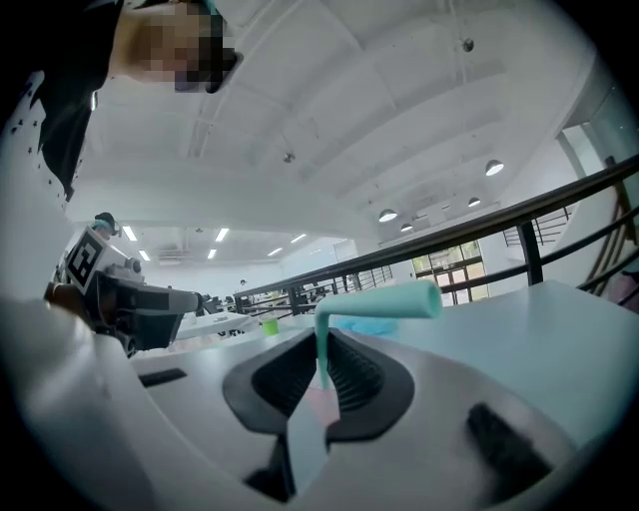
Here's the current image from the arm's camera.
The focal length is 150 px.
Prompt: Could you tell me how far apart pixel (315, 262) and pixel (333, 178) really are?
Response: Best guess: 3.565 meters.

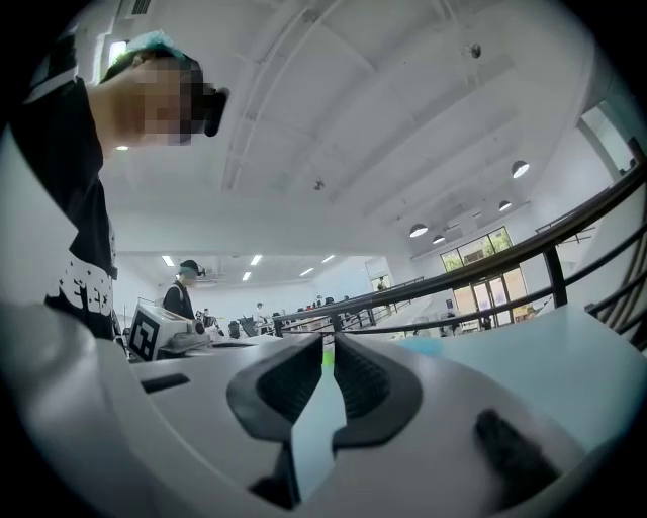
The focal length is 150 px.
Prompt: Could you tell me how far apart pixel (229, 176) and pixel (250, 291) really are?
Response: Best guess: 4.496 meters.

